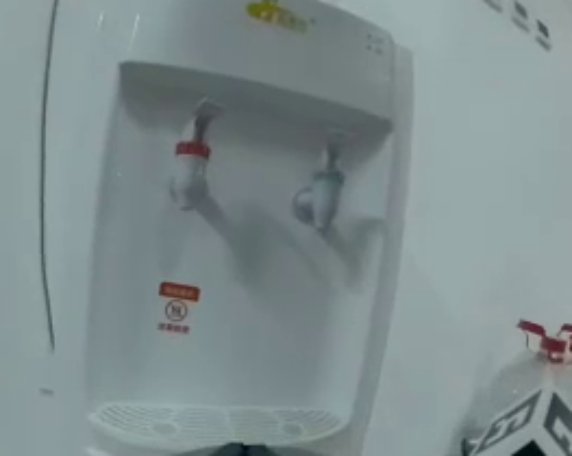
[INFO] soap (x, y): no soap in view
[INFO] 3D dist the dispenser at pixel column 249, row 231 to the surface at column 307, row 296 (m): 0.083
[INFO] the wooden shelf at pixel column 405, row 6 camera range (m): not in frame
